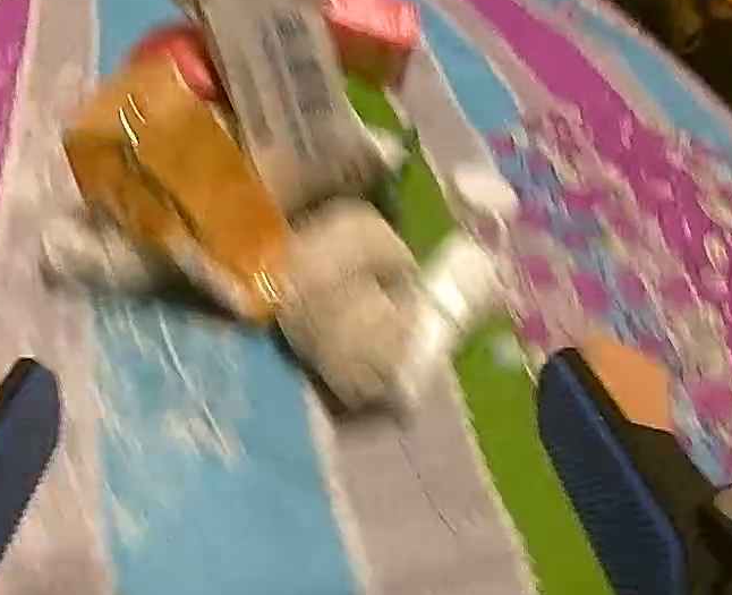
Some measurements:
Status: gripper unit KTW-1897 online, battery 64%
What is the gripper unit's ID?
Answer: The gripper unit's ID is KTW-1897.
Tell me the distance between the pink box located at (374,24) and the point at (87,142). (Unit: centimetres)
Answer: 25.0 cm
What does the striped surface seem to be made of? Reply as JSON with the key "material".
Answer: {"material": "fabric"}
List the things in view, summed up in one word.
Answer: Packages
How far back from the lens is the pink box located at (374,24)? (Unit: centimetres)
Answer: 40.3 cm
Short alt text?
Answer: Blurry pile of items on a striped cover
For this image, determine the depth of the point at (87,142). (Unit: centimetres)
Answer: 20.4 cm
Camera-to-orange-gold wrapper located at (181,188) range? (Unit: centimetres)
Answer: 21.9 cm
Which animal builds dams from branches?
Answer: The beaver
